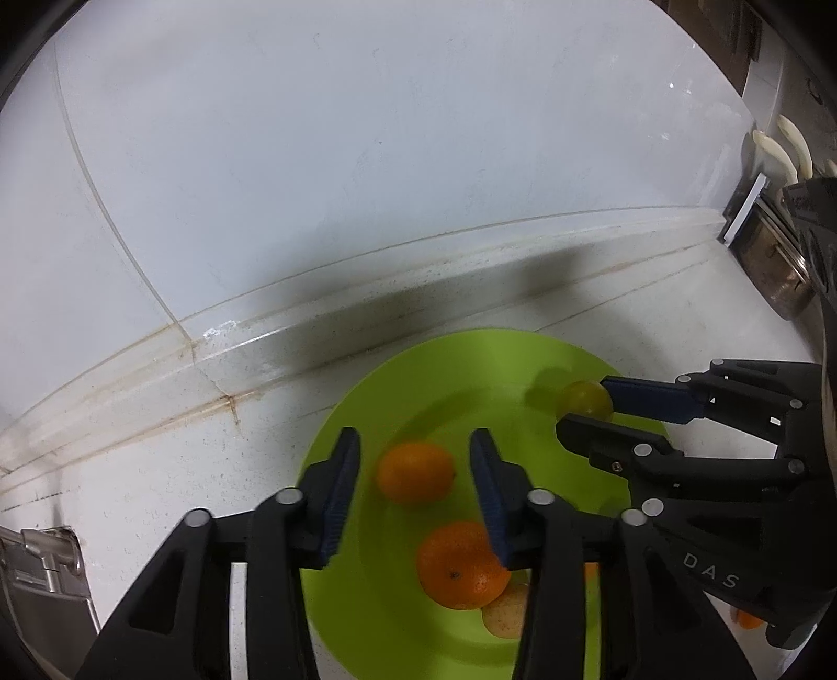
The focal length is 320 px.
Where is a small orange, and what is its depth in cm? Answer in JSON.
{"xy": [415, 473], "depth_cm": 13.6}
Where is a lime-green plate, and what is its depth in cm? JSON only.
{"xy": [460, 366], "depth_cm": 17.9}
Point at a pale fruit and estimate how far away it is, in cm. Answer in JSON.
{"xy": [505, 609], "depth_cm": 10.1}
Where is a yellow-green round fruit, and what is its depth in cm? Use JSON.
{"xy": [585, 398], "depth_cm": 13.0}
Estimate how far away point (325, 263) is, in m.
0.15
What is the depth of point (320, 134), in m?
0.10
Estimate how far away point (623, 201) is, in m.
0.21
